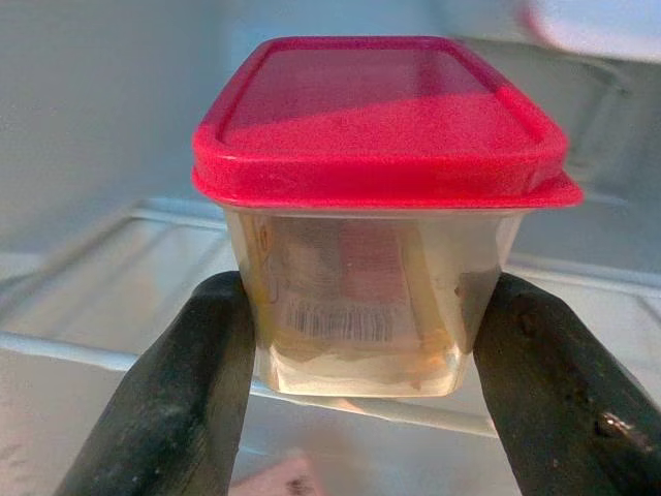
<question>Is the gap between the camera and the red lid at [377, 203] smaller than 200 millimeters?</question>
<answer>Yes.</answer>
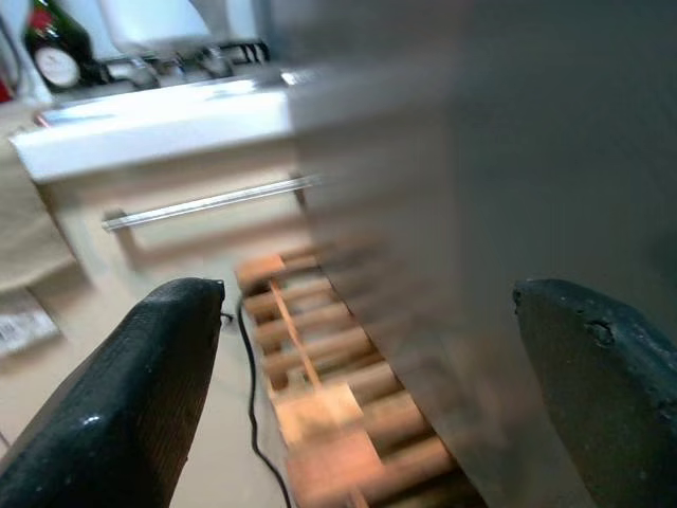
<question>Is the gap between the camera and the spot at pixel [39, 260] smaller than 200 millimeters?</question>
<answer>No.</answer>
